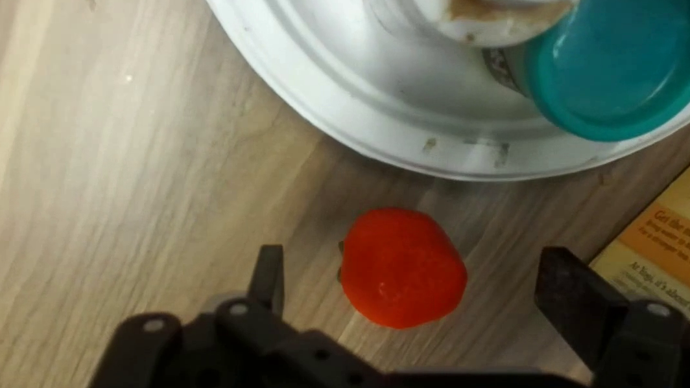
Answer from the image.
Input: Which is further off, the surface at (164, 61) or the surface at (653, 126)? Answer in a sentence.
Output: Of the surface at (164, 61) and the surface at (653, 126), the one with the larger depth is the surface at (164, 61).
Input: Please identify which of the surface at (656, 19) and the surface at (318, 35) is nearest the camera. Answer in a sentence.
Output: In this photo, of the surface at (656, 19) and the surface at (318, 35), the one closer to the camera is the surface at (656, 19).
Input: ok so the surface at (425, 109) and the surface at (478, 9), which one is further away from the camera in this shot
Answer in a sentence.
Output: Comparing the surface at (425, 109) with the surface at (478, 9), the object at greater depth is the surface at (425, 109).
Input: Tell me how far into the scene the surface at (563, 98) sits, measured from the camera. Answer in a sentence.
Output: The surface at (563, 98) sits 12.9 cm from the camera.
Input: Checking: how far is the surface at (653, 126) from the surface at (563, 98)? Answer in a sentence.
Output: The surface at (563, 98) lies at a distance from the surface at (653, 126) of about 2.6 cm.
